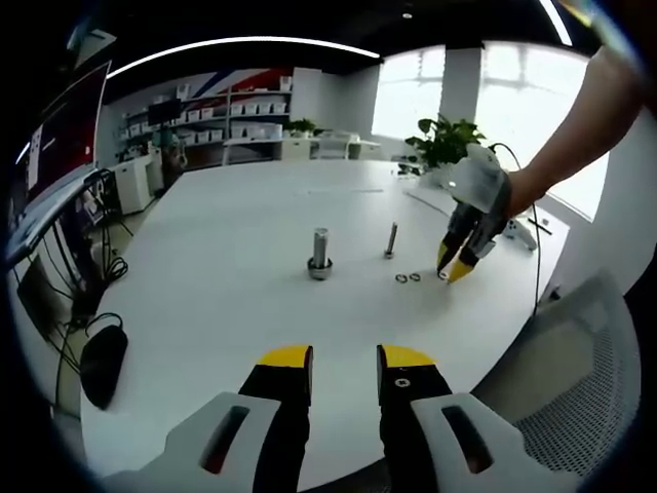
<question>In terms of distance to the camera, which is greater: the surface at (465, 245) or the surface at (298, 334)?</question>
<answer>the surface at (465, 245)</answer>
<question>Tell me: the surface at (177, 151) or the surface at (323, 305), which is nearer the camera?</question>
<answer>the surface at (323, 305)</answer>
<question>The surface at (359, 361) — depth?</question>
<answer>19.8 cm</answer>
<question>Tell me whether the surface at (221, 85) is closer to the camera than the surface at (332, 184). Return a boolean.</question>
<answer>false</answer>
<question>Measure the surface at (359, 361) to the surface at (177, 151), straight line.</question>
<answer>419.8 cm</answer>
